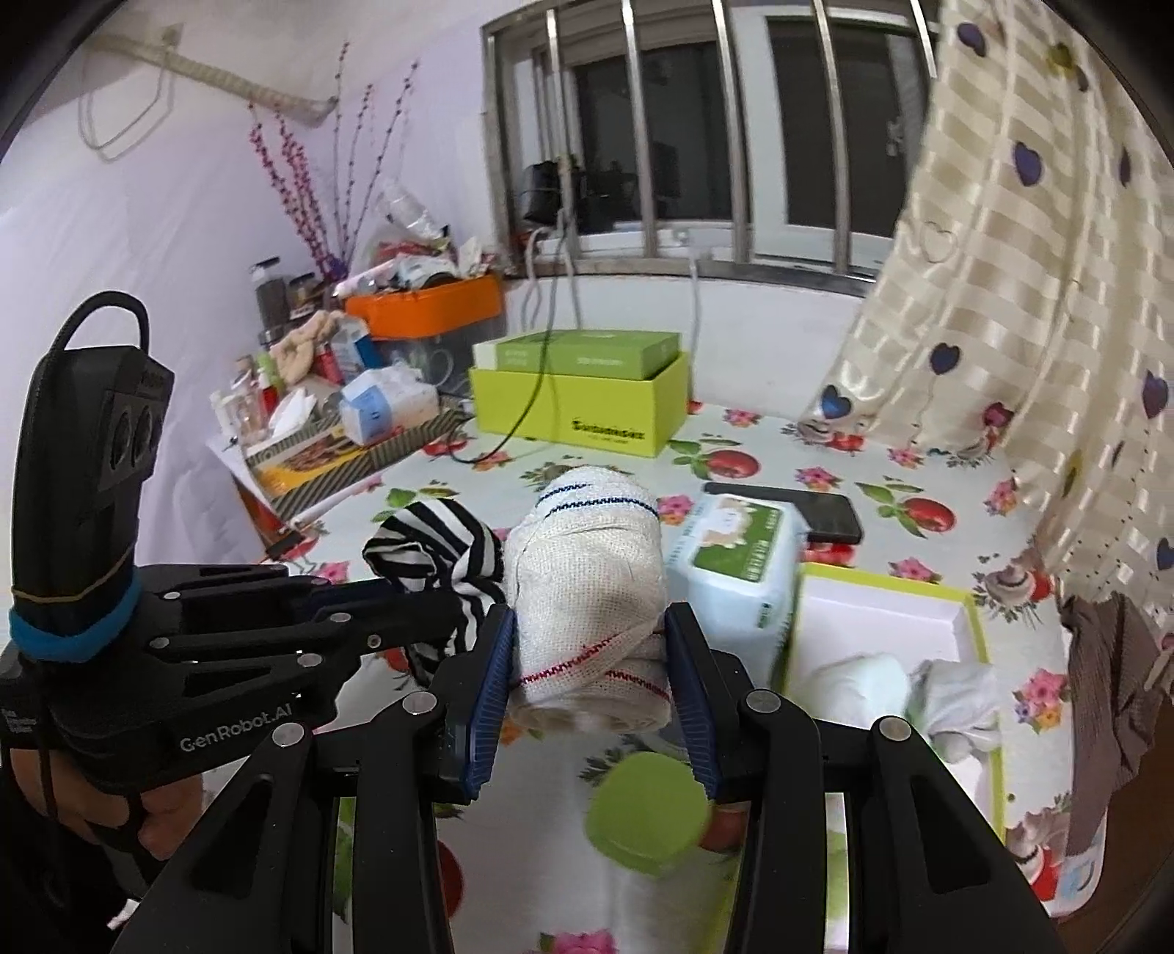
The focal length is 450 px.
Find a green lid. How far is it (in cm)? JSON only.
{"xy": [650, 809], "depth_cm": 15.6}
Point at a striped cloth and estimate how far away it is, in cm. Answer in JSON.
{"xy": [430, 544], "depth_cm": 15.8}
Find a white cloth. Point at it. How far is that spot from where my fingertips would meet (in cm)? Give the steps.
Where the fingertips would meet: at (589, 623), depth ≈ 12.9 cm
White cloth: at (585, 564), depth ≈ 11.2 cm
Ahead = object depth - fingertip depth = 11.2 - 12.9 = -1.7 cm
Right of the fingertips ≈ -0.1 cm
Down from the fingertips ≈ -2.0 cm
Distance = sqrt(ahead^2 + right^2 + down^2) = sqrt((-1.7)^2 + (-0.1)^2 + (-2.0)^2) = 2.6 cm
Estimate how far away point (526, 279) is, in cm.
72.0
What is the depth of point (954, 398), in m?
0.41
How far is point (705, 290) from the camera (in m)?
0.57
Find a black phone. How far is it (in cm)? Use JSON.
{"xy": [833, 521], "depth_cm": 39.2}
